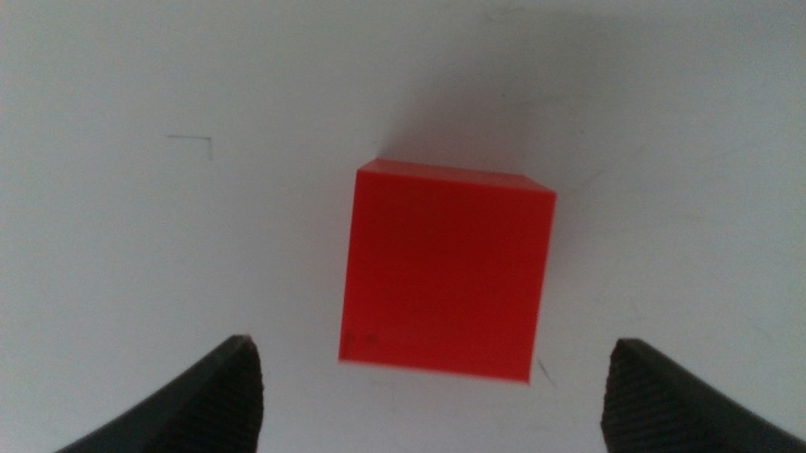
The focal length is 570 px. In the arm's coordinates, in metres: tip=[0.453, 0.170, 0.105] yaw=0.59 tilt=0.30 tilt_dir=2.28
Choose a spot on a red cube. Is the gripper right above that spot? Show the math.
Red cube: at (451, 224)
Where the gripper would land: (429, 353)
Error right in the image ~ 0.005 m
Error up in the image ~ 0.032 m
Image right, in the arm's axes = (cos(yaw), sin(yaw)) = (cos(0.59), sin(0.59)) = (0.831, 0.556)
Image up, in the arm's axes = (-sin(yaw), cos(yaw)) = (-0.556, 0.831)
Move = error right * image right + error up * image up = 0.005 * (0.831, 0.556) + 0.032 * (-0.556, 0.831) = (-0.014, 0.029) m
Goal = tip + move = (0.453, 0.170) + (-0.014, 0.029) = (0.439, 0.199) m
Distance to move = sqrt((-0.014)**2 + 0.029**2) = 0.032 m
Lined up (within 0.02 m)? 0.032 >= 0.02, so no
